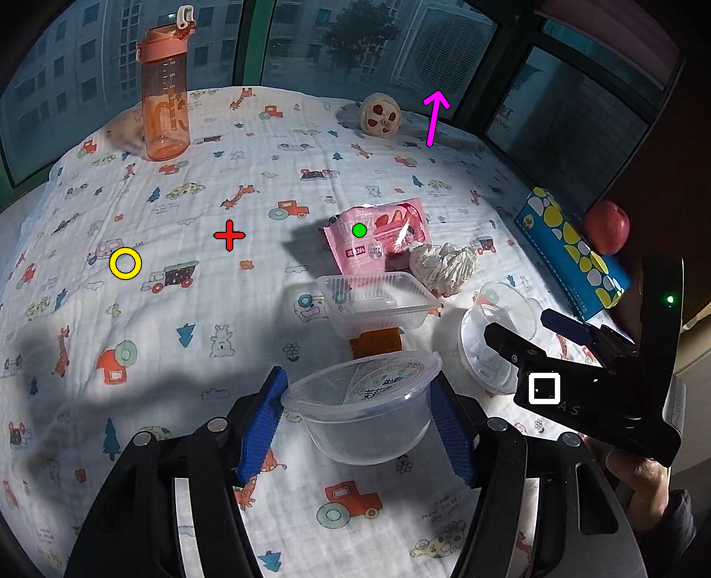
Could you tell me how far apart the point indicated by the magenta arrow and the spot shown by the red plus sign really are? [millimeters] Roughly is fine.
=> 670 mm
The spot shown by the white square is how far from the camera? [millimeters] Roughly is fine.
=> 121 mm
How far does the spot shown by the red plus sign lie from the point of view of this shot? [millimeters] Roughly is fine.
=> 246 mm
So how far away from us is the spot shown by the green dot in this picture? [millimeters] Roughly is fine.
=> 240 mm
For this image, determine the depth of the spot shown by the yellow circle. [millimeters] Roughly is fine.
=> 197 mm
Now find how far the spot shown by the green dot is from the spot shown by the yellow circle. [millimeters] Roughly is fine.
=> 234 mm
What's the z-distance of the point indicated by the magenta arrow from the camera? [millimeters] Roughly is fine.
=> 546 mm
